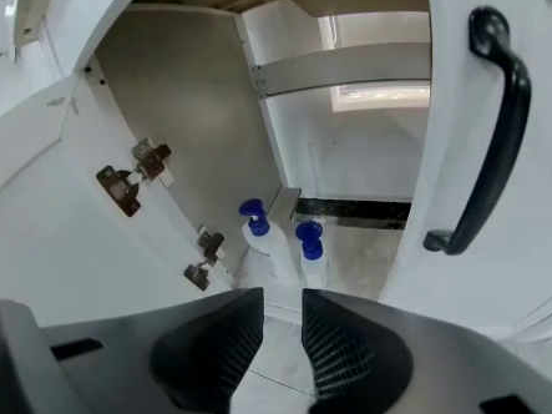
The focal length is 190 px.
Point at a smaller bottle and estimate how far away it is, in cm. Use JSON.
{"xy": [264, 237], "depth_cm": 28.6}
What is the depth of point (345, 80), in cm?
40.0
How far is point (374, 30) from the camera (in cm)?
32.9
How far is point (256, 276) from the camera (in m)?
0.38
